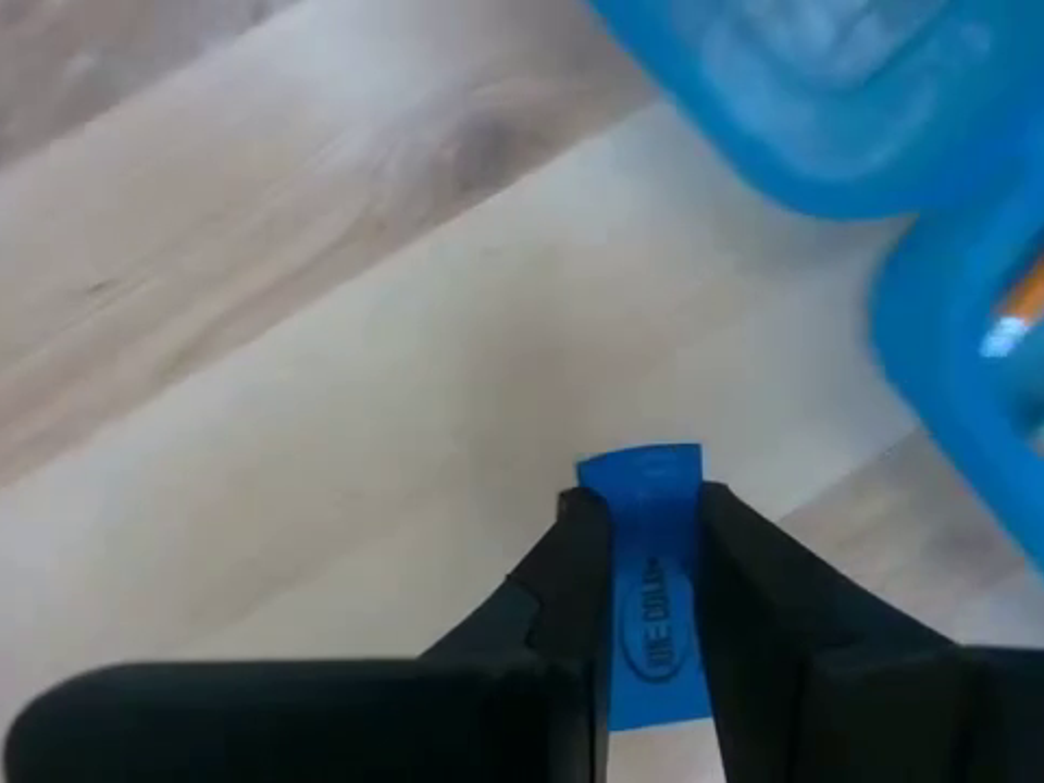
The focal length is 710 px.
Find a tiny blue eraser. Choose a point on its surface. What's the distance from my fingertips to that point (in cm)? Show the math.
Where the fingertips would meet: pixel (644, 521), depth ≈ 11.0 cm
Tiny blue eraser: pixel (638, 570), depth ≈ 10.3 cm
Forward = object depth - fingertip depth = 10.3 - 11.0 = -0.7 cm
Right of the fingertips ≈ -0.1 cm
Down from the fingertips ≈ 0.6 cm
Straight-line distance = √(forward² + right² + down²) = √((-0.7)² + (-0.1)² + 0.6²) = 0.9 cm
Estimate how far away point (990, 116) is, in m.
0.121
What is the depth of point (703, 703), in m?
0.105
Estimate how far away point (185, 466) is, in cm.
13.4
